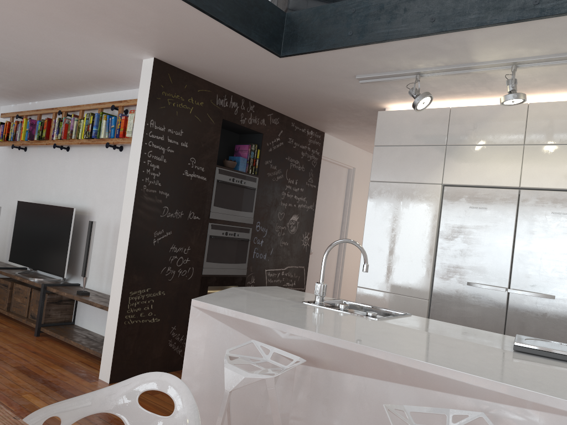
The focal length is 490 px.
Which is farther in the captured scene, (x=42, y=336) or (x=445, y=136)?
(x=42, y=336)

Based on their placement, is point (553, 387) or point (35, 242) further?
point (35, 242)

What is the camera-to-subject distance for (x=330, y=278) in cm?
626

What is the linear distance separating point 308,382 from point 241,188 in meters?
2.63

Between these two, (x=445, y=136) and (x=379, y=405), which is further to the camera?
(x=445, y=136)

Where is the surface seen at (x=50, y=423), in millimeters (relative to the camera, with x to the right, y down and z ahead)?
(-1377, 1249, 2903)

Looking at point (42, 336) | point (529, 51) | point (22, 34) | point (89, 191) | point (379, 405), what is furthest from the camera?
point (89, 191)

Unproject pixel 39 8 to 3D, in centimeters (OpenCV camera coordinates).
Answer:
(-155, -129, 311)

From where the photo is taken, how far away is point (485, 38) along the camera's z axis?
2.74m

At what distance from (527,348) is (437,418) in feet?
1.86

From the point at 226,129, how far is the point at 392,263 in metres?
2.10

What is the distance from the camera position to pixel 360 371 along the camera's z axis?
82.6 inches

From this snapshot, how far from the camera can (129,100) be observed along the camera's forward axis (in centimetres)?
459

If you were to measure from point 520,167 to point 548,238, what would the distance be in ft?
1.75

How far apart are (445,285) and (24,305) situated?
416 cm

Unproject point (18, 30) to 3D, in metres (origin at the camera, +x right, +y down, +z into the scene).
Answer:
(-1.92, -1.32, 3.57)

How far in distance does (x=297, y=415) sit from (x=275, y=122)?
3.28 metres

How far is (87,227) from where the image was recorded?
506 centimetres

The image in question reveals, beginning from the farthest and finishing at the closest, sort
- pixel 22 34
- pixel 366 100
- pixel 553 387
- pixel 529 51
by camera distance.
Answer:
pixel 366 100 → pixel 22 34 → pixel 529 51 → pixel 553 387

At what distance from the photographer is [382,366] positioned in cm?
200

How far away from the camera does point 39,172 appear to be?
19.1 ft

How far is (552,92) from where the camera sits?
11.3 feet

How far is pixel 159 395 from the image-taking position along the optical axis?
11.8 feet
